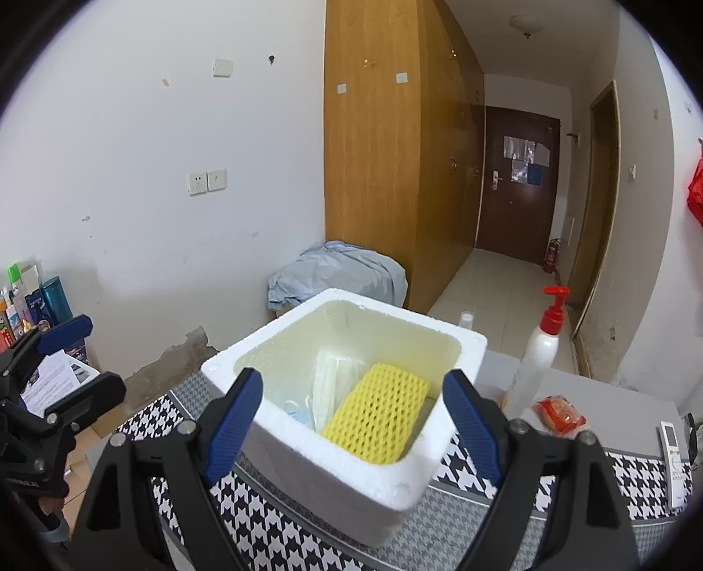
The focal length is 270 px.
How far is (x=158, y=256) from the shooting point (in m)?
0.824

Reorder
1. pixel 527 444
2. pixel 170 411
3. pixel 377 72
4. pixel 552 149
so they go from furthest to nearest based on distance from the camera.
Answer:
pixel 552 149 → pixel 377 72 → pixel 170 411 → pixel 527 444

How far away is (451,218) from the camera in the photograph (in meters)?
1.897

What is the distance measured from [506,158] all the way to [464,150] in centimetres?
140.1

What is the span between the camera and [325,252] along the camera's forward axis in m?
1.549

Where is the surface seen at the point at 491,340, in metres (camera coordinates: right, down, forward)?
(0.961, 0.285, 1.658)

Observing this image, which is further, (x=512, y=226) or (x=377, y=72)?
(x=512, y=226)

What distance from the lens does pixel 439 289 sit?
2128 mm

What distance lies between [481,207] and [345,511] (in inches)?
147.99

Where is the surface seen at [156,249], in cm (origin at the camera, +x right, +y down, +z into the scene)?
(-73.6, -18.8, 80.7)

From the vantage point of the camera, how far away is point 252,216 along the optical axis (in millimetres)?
1154

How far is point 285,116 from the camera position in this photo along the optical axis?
109.1 centimetres

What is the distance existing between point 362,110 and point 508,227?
2780mm

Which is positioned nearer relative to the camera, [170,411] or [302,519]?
[302,519]

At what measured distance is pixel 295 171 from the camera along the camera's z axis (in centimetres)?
128.1

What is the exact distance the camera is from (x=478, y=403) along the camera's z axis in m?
0.083

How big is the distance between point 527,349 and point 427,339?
13.4 centimetres

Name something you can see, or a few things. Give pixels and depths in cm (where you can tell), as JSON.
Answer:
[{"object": "red packet", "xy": [560, 415], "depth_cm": 26.5}, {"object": "yellow foam net", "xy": [378, 417]}, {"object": "white foam box", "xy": [352, 483], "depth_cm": 11.0}, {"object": "white remote", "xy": [675, 461]}, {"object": "light blue mask", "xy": [297, 411]}]
